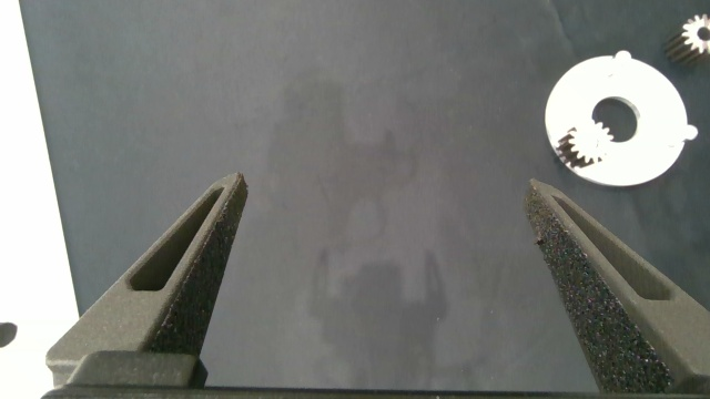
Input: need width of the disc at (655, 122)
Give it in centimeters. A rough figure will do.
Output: About 14 cm
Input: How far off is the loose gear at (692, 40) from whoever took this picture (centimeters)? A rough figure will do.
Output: About 37 cm
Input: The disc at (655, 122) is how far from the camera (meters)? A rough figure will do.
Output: About 0.37 m
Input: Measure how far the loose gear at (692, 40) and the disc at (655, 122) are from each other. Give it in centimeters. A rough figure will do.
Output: About 9 cm
